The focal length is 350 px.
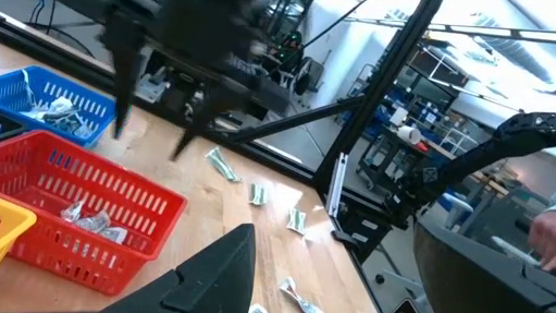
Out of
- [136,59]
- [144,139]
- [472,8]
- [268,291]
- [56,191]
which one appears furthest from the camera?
[472,8]

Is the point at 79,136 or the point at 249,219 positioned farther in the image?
the point at 249,219

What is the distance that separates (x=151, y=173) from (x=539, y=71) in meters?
5.028

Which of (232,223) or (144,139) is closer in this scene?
(232,223)

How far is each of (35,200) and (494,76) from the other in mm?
4778

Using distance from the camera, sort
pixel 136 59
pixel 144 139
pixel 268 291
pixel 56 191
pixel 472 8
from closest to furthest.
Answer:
pixel 136 59 < pixel 56 191 < pixel 268 291 < pixel 144 139 < pixel 472 8

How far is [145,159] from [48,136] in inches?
7.29

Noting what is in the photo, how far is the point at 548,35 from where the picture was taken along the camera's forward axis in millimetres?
3129

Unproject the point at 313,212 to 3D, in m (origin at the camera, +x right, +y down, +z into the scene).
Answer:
(0.071, 0.110, 0.686)

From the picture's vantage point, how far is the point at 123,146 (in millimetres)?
525

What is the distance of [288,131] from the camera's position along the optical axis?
99.6 centimetres

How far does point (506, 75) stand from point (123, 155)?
4.736m

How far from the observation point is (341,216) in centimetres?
84.1

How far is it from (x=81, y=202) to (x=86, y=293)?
0.104 meters

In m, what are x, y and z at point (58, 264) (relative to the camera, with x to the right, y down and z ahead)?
(-0.166, 0.082, 0.271)

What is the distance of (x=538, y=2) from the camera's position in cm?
345.0

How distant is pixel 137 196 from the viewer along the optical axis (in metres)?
0.360

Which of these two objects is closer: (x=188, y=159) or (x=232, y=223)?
(x=232, y=223)

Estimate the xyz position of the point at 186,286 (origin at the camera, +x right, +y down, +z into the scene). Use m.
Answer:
(-0.017, 0.025, 0.067)

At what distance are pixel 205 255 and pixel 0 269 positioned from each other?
0.867ft

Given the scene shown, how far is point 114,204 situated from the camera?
360 millimetres

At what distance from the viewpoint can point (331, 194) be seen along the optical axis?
0.765m

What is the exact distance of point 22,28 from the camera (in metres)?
0.696
